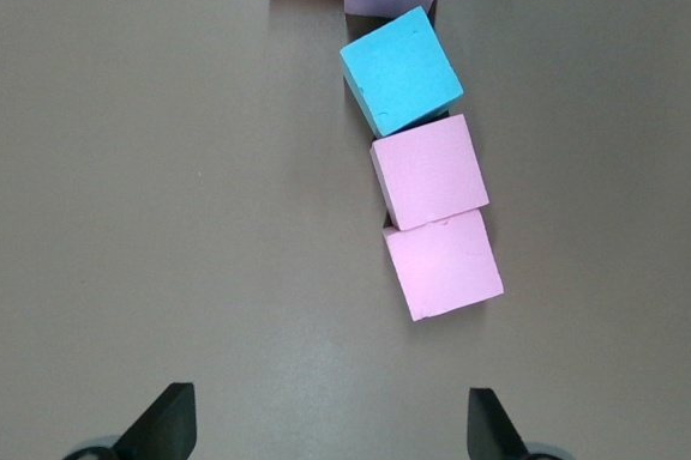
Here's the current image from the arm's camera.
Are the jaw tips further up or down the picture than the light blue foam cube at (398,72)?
The jaw tips are further down in the picture.
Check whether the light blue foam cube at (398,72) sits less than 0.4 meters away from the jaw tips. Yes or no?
Yes
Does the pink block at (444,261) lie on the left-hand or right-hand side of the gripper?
Easy: right.
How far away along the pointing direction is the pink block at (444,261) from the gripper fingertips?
Close to 5.6 inches.
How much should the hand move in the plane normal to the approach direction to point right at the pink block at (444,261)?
The sideways and vertical offset from the gripper's axis to the pink block at (444,261) is 2.5 inches to the right and 1.3 inches up.
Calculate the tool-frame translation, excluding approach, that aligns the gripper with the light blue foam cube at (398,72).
The gripper should go 1.3 inches to the right and 6.1 inches up.
